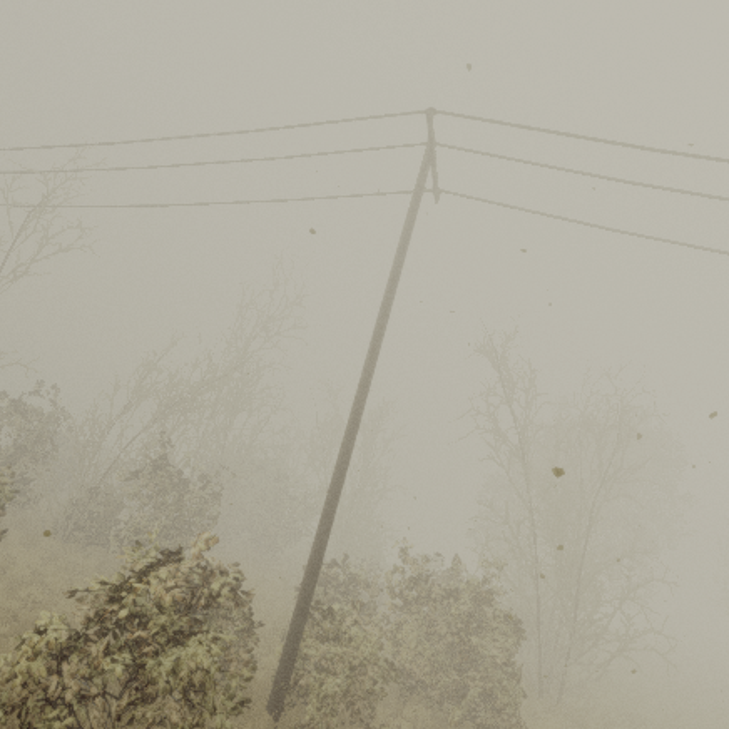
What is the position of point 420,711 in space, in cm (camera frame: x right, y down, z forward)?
(114, 746, 1135)

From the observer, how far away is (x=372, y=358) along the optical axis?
1090cm

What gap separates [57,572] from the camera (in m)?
13.1

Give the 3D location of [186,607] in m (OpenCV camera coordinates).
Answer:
(-2.57, 3.49, 7.28)

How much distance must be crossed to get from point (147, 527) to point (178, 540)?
3.42ft

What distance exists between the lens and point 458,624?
12230mm

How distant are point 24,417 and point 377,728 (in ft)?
52.3

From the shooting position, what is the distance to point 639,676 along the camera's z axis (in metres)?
25.8

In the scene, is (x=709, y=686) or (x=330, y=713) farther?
(x=709, y=686)

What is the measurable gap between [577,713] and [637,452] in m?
22.7

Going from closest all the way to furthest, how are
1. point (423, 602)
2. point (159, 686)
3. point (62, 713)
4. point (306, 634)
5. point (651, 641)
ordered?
1. point (62, 713)
2. point (159, 686)
3. point (306, 634)
4. point (423, 602)
5. point (651, 641)

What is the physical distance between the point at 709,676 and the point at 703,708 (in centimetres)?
1162

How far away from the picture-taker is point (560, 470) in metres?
3.06

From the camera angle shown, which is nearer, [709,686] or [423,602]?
[423,602]

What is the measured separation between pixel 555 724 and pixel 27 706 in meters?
12.5

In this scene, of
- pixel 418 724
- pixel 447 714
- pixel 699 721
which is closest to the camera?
pixel 418 724

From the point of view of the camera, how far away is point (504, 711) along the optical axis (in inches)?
444

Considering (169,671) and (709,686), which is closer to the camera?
(169,671)

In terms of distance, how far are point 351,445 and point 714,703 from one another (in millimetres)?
24480

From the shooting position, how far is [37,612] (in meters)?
10.0

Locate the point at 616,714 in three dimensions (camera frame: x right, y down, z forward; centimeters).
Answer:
(735, 1045, 1631)

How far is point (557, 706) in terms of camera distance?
50.5ft
